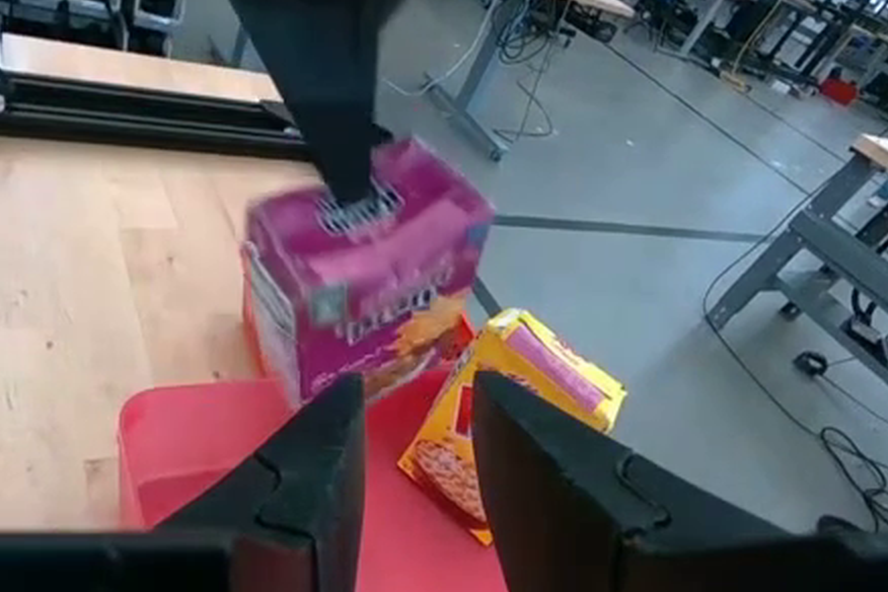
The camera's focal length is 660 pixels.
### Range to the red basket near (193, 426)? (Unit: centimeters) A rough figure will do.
About 34 cm.

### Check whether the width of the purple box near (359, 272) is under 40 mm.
No.

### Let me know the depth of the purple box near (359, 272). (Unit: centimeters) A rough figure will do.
About 20 cm.

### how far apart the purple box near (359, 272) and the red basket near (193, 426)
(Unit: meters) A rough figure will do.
About 0.18 m.

